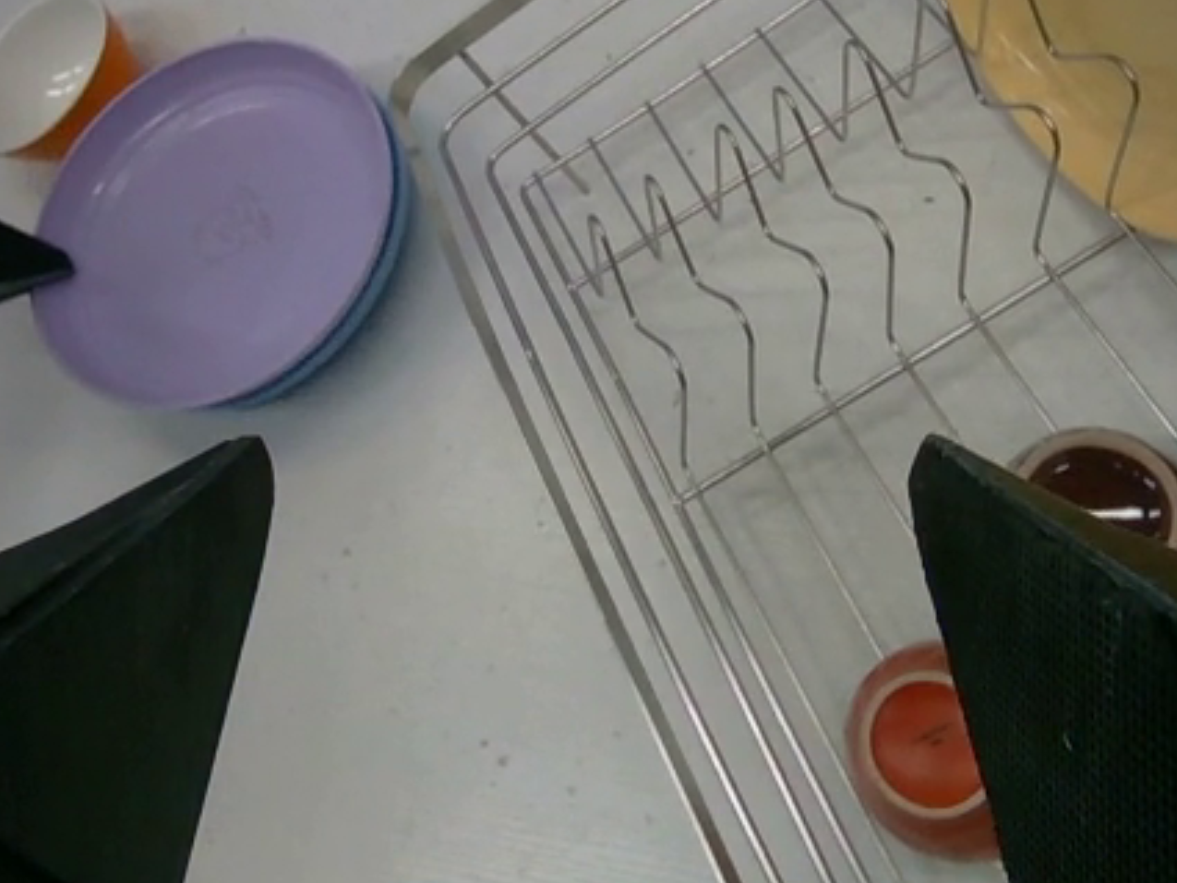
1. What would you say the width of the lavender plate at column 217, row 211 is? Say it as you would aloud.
Two hundred millimetres.
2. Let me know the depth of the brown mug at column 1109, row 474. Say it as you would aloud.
Two hundred seventy-six millimetres.
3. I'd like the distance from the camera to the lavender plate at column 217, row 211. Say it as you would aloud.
Five hundred seventy-six millimetres.
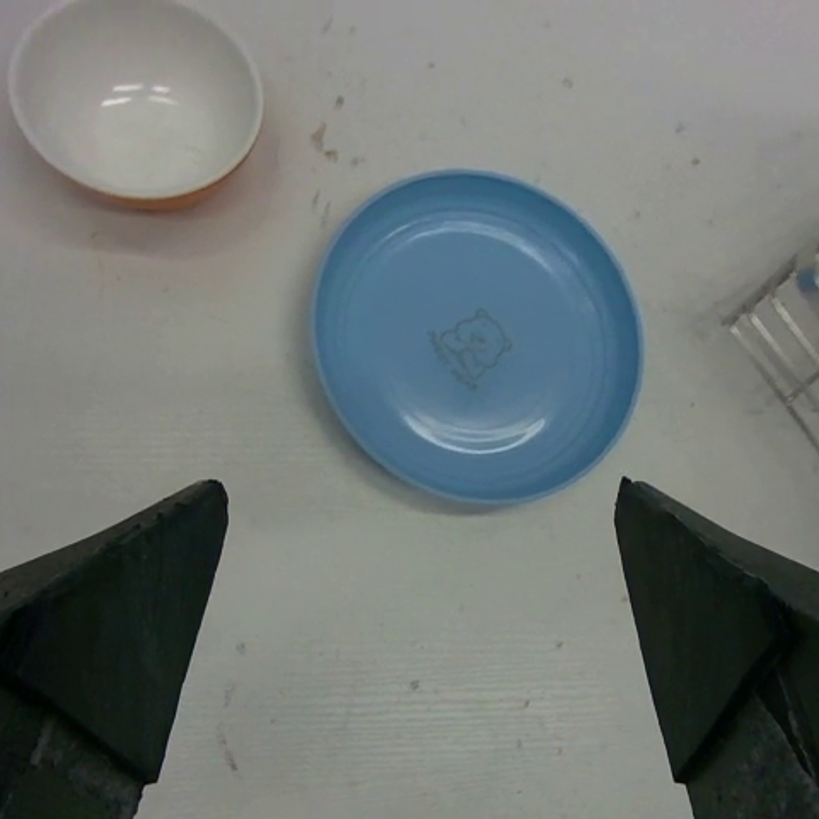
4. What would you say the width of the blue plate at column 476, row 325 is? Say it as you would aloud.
One hundred ninety-two millimetres.
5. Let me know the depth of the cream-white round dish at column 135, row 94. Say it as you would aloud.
Three hundred sixty-five millimetres.
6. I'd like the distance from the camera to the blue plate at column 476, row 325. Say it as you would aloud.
Three hundred ninety-eight millimetres.
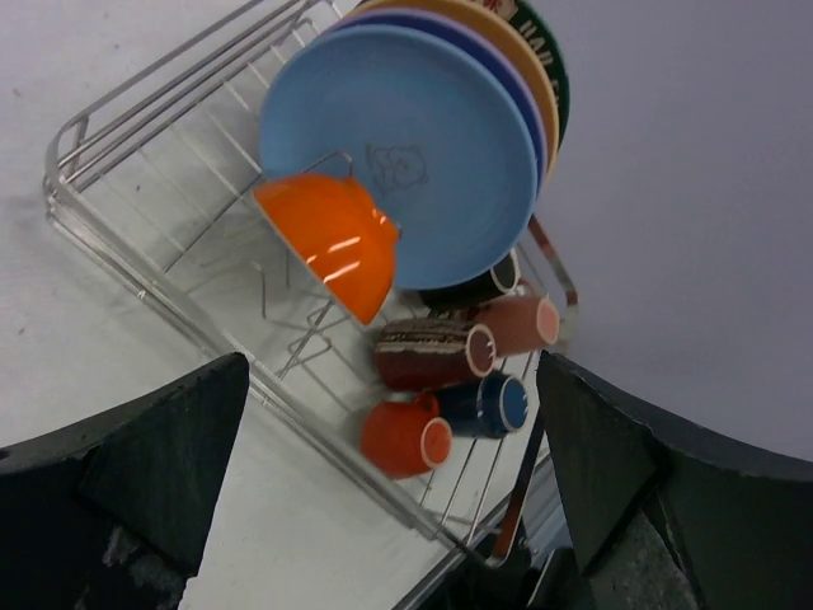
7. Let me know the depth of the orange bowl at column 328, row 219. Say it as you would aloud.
Two hundred eighty-six millimetres.
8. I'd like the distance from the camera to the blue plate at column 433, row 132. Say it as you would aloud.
Three hundred thirty-five millimetres.
